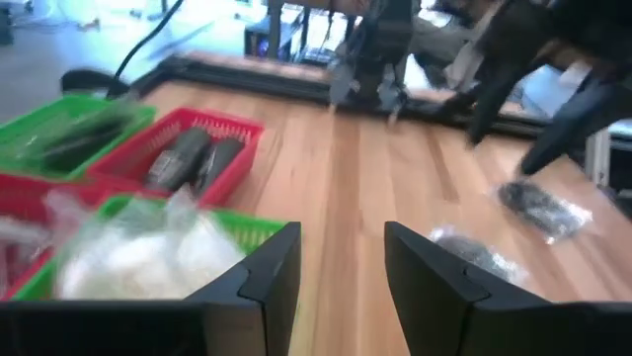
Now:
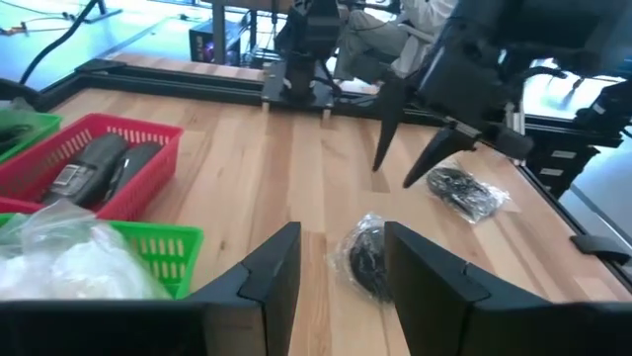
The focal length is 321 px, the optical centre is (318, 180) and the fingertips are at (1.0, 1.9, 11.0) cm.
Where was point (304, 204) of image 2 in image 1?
[375, 207]
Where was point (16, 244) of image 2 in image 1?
[137, 226]
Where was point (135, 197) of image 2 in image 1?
[223, 189]
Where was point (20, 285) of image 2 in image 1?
[149, 264]
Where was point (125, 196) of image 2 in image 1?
[218, 187]
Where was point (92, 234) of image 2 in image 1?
[200, 221]
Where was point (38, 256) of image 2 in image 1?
[161, 239]
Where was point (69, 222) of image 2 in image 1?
[182, 208]
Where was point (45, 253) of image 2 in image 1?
[167, 236]
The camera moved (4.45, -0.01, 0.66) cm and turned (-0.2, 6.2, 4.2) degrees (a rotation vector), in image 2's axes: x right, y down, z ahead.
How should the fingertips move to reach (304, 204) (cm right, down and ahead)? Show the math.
Same point in image 1: (375, 207)
Lens distortion: small
Corrected for the turn = (375, 207) rotated by (0.2, -6.2, -4.2) degrees = (341, 203)
Disparity in x = 341 − 304 = 37 px
Pixels from centre = 341 − 318 = 23 px
Depth = (focal length × move right − pixels from centre × move ahead) / disparity = (321 × 4.45 − 23 × 0.66) / 37 = (1428.45 − 15.18) / 37 = 1413.27 / 37 = 38.2 cm
Right of the camera = (x − centre x) × depth / focal length = (304 − 318) × 38.2 / 321 = -1.7 cm
Down from the camera = (y − centre y) × depth / focal length = (204 − 180) × 38.2 / 321 = 2.9 cm
From the fingertips = (right, down, depth) − fingertips = (-1.7, 2.9, 38.2) − (1.0, 1.9, 11.0) = (-2.7, 1.0, 27.2) cm
Between the fingers? no
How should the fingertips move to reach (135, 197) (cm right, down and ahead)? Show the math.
Same point in image 1: (223, 189)
Lens distortion: small
Corrected for the turn = (223, 189) rotated by (0.2, -6.2, -4.2) degrees = (185, 197)
Disparity in x = 185 − 135 = 50 px
Pixels from centre = 185 − 318 = -133 px
Depth = (focal length × move right − pixels from centre × move ahead) / disparity = (321 × 4.45 − (-133) × 0.66) / 50 = (1428.45 − (-87.78)) / 50 = 1516.23 / 50 = 30.3 cm
Right of the camera = (x − centre x) × depth / focal length = (135 − 318) × 30.3 / 321 = -17.3 cm
Down from the camera = (y − centre y) × depth / focal length = (197 − 180) × 30.3 / 321 = 1.6 cm
From the fingertips = (right, down, depth) − fingertips = (-17.3, 1.6, 30.3) − (1.0, 1.9, 11.0) = (-18.3, -0.3, 19.3) cm
Between the fingers? no
